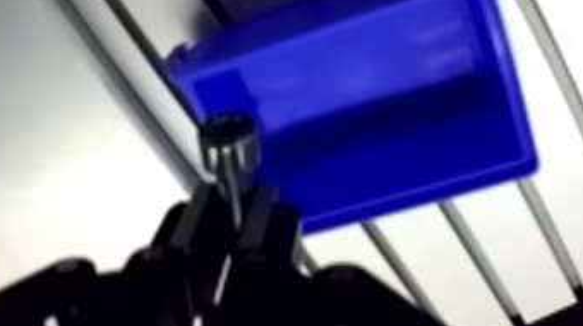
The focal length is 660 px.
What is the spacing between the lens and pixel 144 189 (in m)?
0.413

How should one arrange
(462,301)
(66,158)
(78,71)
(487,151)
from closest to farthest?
(487,151), (78,71), (66,158), (462,301)

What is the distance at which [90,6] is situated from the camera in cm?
36.9

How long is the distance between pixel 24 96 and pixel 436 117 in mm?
253

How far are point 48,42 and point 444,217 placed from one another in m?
0.268

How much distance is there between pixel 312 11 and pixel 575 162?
189 mm

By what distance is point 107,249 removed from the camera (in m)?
0.440

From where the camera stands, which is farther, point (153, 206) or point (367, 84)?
point (153, 206)

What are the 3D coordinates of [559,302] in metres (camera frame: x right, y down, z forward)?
(0.188, 0.100, 0.430)

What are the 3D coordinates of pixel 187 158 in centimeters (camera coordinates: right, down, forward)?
(-6.5, -0.3, 41.0)

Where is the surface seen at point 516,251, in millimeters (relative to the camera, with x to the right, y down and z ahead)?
(147, 59, 413)

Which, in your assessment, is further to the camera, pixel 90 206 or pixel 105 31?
pixel 90 206

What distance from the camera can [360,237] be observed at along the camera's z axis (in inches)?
16.56

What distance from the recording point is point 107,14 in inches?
14.57

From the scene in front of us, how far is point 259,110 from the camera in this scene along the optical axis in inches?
15.15

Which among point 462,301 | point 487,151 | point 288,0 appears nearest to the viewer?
point 487,151

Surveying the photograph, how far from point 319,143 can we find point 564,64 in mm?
151

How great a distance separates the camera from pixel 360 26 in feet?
1.158

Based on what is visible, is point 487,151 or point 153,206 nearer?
point 487,151

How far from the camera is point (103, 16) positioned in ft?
1.215

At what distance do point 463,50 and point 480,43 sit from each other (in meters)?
0.011

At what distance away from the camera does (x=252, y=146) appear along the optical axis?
0.162 meters

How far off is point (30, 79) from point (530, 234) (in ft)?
1.093
